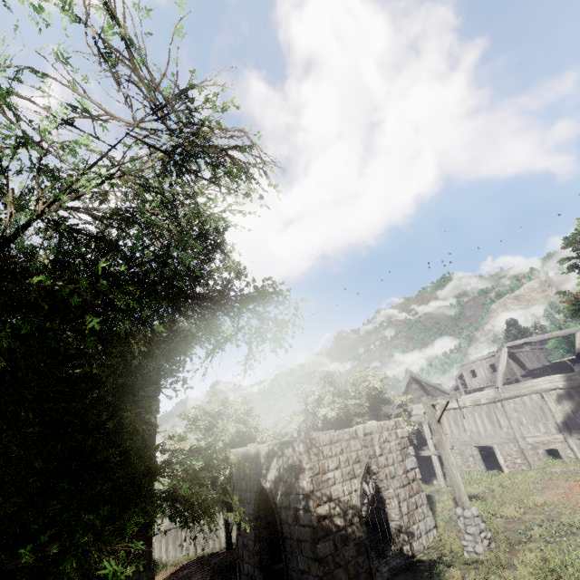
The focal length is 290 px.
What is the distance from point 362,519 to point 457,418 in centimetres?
1516

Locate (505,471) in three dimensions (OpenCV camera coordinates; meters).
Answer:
(13.77, 11.62, 18.55)

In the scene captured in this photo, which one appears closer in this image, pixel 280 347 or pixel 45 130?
pixel 45 130

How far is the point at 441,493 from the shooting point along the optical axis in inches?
658

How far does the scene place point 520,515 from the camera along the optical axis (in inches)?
449

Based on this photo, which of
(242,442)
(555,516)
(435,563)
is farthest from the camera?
(242,442)

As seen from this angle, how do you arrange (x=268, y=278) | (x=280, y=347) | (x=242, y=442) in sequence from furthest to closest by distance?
(x=242, y=442)
(x=280, y=347)
(x=268, y=278)

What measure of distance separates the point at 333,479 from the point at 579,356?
18.1 meters

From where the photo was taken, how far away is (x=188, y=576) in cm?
1448

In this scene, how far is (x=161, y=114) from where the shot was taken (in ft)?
9.63

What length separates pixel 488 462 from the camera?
22.1 meters

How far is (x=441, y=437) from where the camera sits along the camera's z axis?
34.7ft

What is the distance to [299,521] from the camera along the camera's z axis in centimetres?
973

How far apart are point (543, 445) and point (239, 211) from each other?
2265 cm

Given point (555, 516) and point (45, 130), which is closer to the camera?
point (45, 130)

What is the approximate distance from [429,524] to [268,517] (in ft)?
22.9

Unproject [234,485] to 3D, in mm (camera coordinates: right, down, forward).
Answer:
(-2628, 9207, 13672)

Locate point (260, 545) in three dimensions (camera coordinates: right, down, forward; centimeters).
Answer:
(-116, 1005, 1143)

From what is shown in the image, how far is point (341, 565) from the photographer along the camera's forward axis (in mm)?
9047

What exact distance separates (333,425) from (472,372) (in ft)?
79.5

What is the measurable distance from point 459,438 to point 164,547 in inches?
909

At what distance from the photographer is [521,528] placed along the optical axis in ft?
34.6
